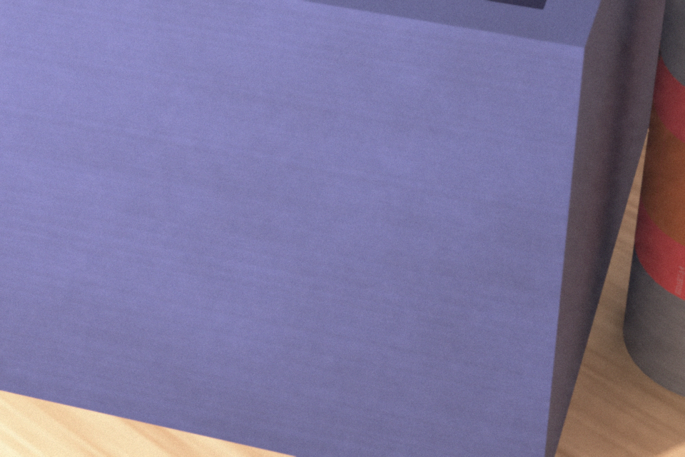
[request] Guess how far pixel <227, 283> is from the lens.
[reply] 529 mm
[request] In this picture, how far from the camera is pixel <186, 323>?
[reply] 545 mm
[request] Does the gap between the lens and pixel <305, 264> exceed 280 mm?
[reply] Yes
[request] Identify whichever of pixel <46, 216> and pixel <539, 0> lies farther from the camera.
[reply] Pixel <539, 0>
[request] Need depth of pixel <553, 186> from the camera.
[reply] 470 mm
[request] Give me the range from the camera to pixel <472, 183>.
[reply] 478 mm
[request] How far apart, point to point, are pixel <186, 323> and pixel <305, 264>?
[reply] 50 mm
